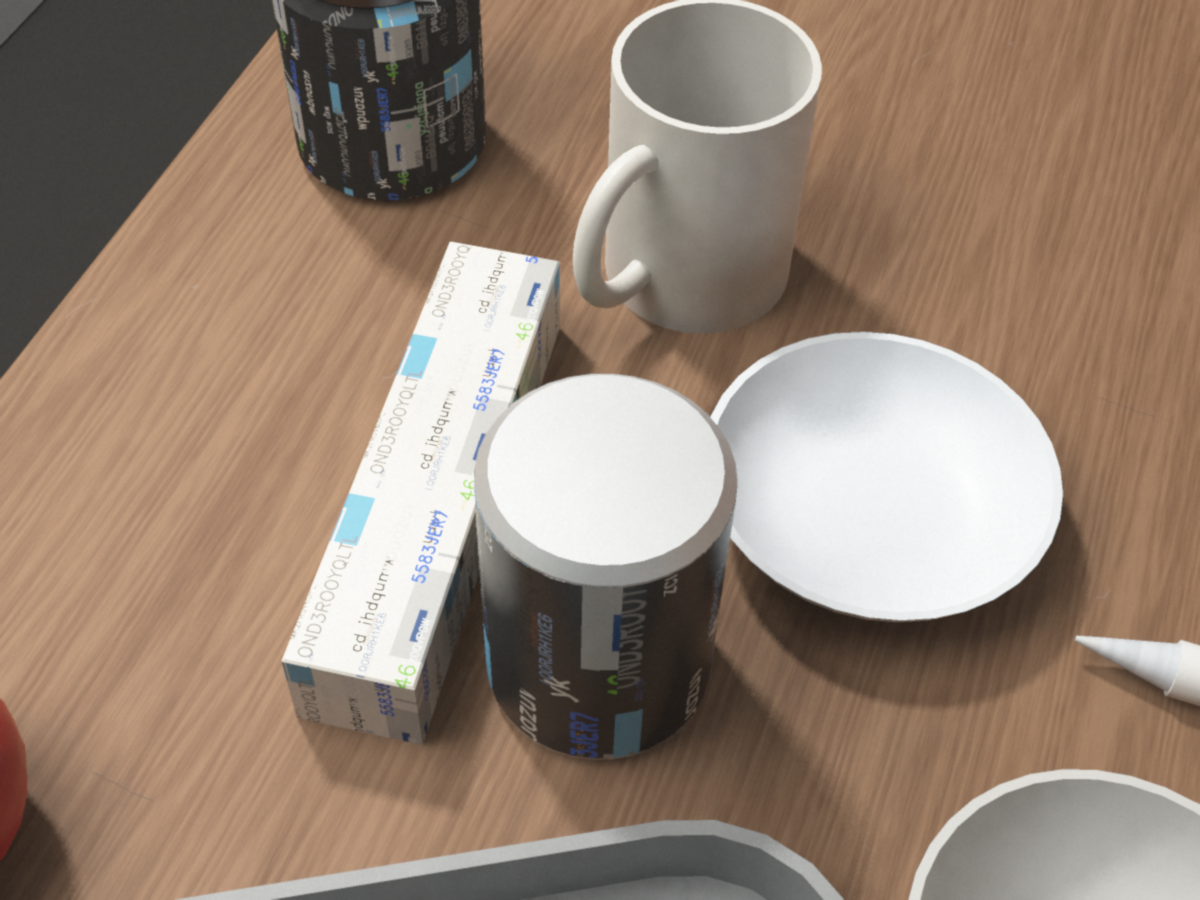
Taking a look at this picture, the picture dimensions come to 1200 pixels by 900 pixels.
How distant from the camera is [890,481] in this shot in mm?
578

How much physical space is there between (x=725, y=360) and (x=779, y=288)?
39 mm

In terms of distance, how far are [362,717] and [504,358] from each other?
5.38 inches

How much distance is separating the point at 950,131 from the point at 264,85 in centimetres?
30.2

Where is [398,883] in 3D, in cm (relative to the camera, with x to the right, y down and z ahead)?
(-5.7, 12.3, 45.6)

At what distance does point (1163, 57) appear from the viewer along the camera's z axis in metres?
0.733

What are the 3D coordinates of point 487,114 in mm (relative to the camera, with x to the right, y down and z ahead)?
(-49, -146, 700)

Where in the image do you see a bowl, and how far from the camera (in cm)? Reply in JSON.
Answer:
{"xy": [887, 476], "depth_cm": 58.0}

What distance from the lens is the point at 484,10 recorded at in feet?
2.441

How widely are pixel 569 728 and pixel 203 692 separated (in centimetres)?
12.4

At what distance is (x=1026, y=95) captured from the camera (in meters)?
0.715

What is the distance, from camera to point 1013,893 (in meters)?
0.481

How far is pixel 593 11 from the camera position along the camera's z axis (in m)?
0.745

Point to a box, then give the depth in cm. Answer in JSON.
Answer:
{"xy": [421, 501], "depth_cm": 52.7}

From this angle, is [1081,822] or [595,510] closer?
[595,510]

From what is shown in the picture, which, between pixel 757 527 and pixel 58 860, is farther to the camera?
pixel 757 527

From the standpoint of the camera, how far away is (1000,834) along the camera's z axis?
1.561ft

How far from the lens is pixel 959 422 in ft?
1.919

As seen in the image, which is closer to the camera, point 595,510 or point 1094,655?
point 595,510
